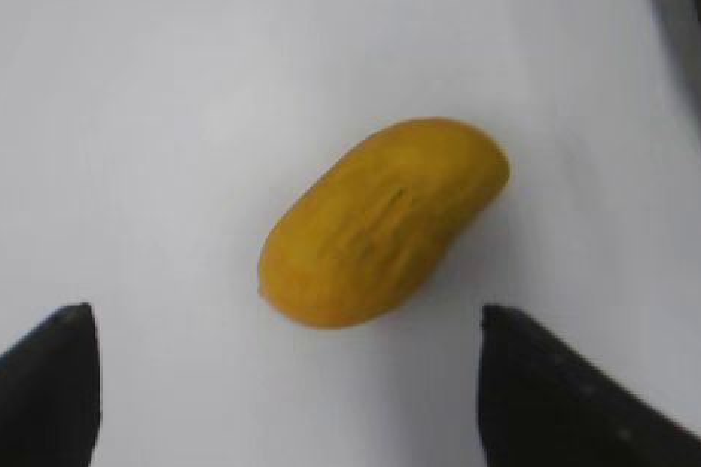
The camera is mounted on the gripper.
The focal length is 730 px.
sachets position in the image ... Not in view
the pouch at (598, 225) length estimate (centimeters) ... Pouch not found
